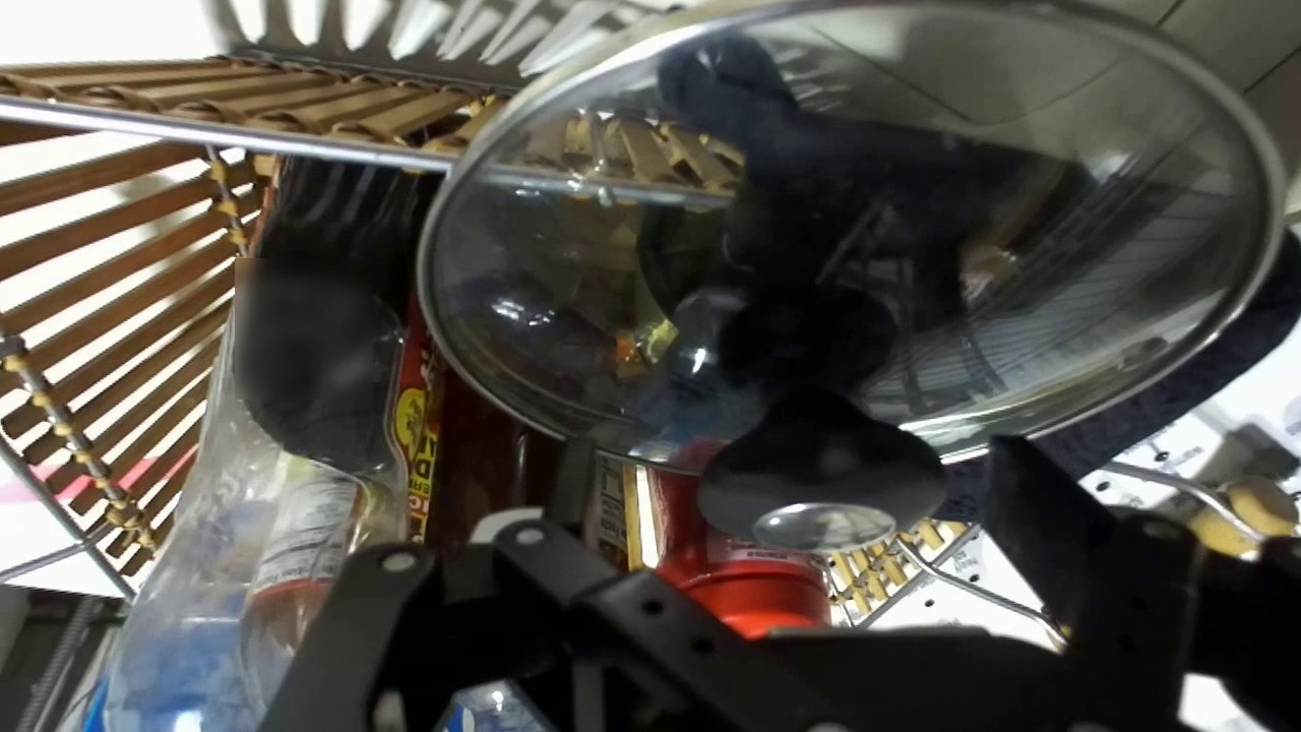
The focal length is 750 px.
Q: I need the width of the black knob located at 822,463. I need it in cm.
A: 4.0
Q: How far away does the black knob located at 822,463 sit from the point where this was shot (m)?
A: 0.149
